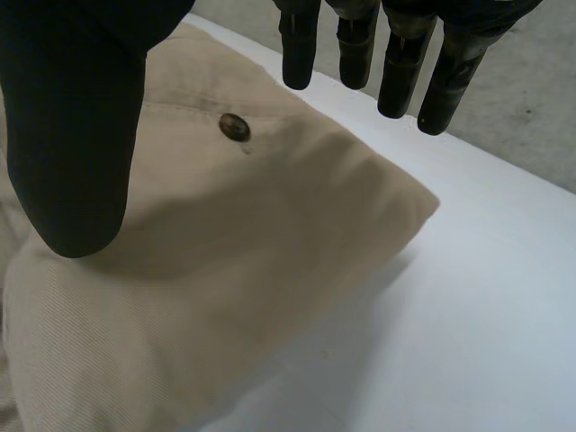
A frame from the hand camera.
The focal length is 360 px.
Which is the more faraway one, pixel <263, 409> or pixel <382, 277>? pixel <382, 277>
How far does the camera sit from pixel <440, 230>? 314mm
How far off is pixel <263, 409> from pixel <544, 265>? 291mm
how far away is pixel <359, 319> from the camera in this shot 211mm
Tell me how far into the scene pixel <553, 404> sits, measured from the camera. 194mm
